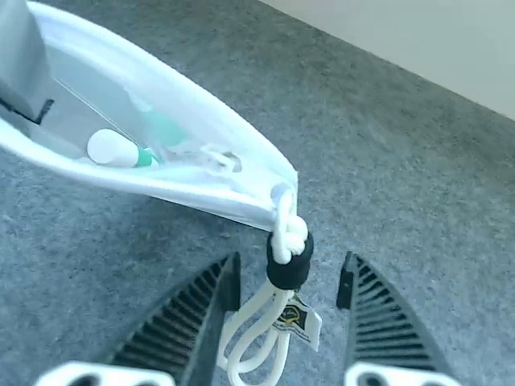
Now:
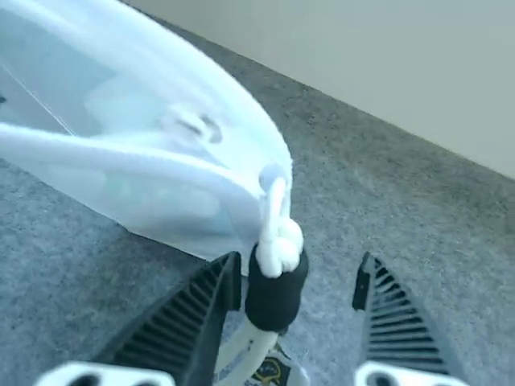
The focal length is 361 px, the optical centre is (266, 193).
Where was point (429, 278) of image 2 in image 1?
[430, 228]
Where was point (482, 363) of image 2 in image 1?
[471, 304]
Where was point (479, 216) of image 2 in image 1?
[486, 167]
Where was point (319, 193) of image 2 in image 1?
[331, 149]
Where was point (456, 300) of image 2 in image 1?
[454, 247]
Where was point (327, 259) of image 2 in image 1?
[337, 213]
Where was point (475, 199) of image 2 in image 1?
[485, 149]
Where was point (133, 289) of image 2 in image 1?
[165, 243]
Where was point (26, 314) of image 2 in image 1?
[79, 266]
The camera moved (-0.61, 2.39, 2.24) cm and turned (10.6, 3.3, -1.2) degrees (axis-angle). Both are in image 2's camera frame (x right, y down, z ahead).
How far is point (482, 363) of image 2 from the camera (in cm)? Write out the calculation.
Same point in image 1: (471, 304)
Lens distortion: small
With the camera's turn undone = (471, 304) rotated by (-10.6, -3.3, 1.2) degrees = (456, 382)
Disparity in x = 456 - 482 = -26 px
Pixels from centre = 456 - 266 = 190 px
Depth = (focal length * move right - pixels from centre * move ahead) / disparity = (361 * (-0.61) - 190 * 2.24) / (-26) = (-220.21 - 425.6) / (-26) = -645.81 / (-26) = 24.8 cm
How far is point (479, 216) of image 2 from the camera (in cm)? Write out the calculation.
Same point in image 1: (486, 167)
Lens distortion: small
With the camera's turn undone = (486, 167) rotated by (-10.6, -3.3, 1.2) degrees = (459, 238)
Disparity in y = 238 - 216 = 22 px
Pixels from centre = 238 - 193 = 45 px
Depth = (focal length * move down - pixels from centre * move ahead) / disparity = (361 * 2.39 - 45 * 2.24) / 22 = (862.79 - 100.8) / 22 = 761.99 / 22 = 34.6 cm
